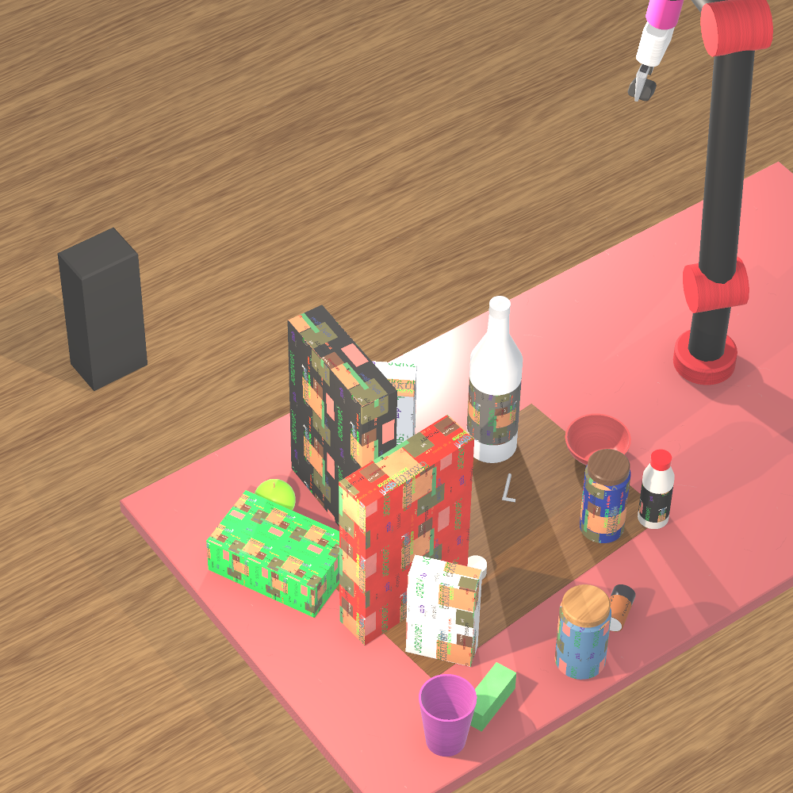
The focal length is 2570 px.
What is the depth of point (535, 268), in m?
5.343
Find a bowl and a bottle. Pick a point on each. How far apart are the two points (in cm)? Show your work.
Bowl: pixel (596, 436), depth ≈ 385.1 cm
Bottle: pixel (495, 388), depth ≈ 369.7 cm
Difference in the image plane ≈ 17.4 cm
Depth difference = 385.1 - 369.7 = 15.4 cm
Straight-line distance = sqrt(difference in the image plane^2 + depth difference^2) = sqrt(17.4^2 + 15.4^2) = 23.2 cm
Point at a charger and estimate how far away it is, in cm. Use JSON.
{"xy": [645, 91], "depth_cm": 400.9}
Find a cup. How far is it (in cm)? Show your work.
Position in the image: (446, 713)
Edges: (447, 674), (447, 756)
Size in the image = 756 - 674 = 82 px
Real size ≈ 11.2 cm
Depth = focal length * real size / size in the image = 2570 * 11.2 / 82 = 351.0 cm
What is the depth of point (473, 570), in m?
3.463
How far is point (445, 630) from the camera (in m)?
3.523
